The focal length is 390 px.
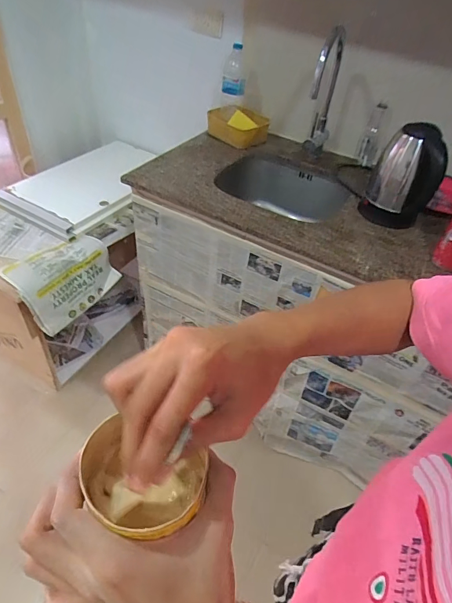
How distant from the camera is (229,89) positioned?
1.413 meters

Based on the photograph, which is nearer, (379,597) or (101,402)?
(379,597)

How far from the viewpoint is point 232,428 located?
0.250 m

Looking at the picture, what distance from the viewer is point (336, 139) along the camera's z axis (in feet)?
4.787

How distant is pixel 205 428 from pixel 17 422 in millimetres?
1537

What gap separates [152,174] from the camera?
3.817 feet

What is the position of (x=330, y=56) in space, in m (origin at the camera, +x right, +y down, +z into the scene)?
(0.313, -0.732, 1.166)

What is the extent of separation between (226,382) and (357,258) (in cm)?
81.5

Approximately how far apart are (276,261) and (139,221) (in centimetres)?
47.4

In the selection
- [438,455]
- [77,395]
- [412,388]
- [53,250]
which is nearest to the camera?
[438,455]

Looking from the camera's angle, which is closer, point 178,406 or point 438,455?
point 178,406

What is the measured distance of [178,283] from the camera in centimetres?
132.1

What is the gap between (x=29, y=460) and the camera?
1425mm

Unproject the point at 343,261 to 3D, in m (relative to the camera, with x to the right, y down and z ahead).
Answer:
(0.288, -0.098, 0.959)

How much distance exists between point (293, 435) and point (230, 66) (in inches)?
52.30

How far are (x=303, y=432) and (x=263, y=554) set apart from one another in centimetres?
41.9

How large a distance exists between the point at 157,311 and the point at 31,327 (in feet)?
1.417

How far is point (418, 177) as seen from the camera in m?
0.996

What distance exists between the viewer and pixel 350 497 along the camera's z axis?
1433mm

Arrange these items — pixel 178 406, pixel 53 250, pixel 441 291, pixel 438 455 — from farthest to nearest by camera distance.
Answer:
pixel 53 250 > pixel 441 291 > pixel 438 455 > pixel 178 406

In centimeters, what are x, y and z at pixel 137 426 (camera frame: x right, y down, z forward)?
(-5.4, 7.6, 23.8)

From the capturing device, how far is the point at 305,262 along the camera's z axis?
0.994 m

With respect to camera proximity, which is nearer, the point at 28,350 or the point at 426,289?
the point at 426,289
